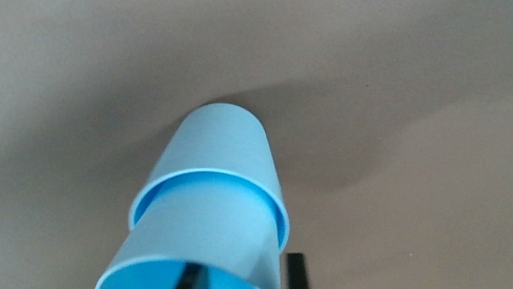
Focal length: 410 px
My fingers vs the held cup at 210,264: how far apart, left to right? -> left 1.0cm
